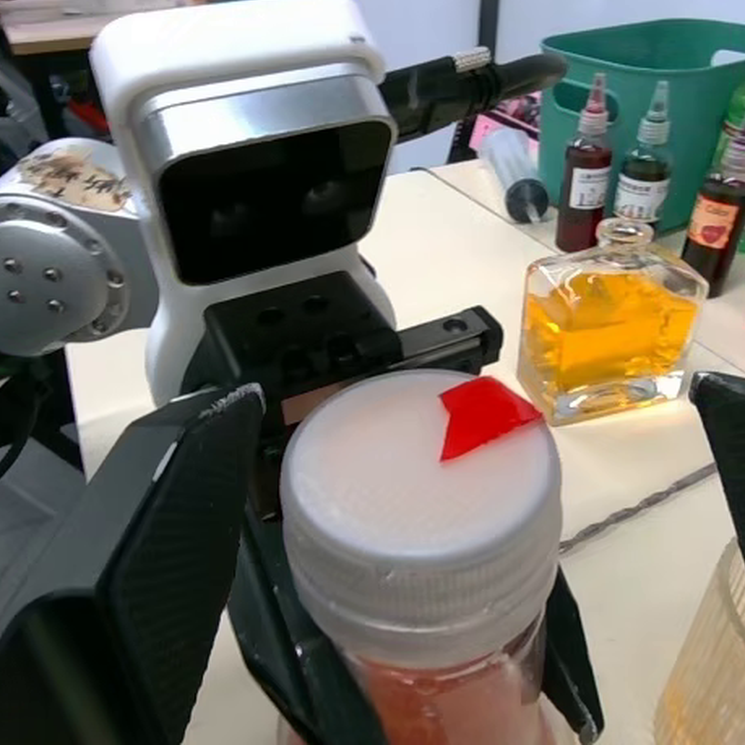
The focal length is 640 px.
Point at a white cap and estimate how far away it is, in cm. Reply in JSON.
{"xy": [422, 559], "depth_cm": 7.8}
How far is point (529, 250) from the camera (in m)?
0.568
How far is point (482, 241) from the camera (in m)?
0.584
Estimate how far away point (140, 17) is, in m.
0.102
